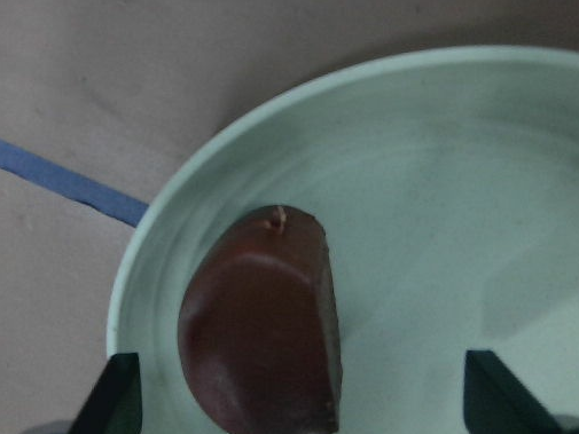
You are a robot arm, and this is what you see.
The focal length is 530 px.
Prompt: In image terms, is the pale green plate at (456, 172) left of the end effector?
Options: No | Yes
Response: No

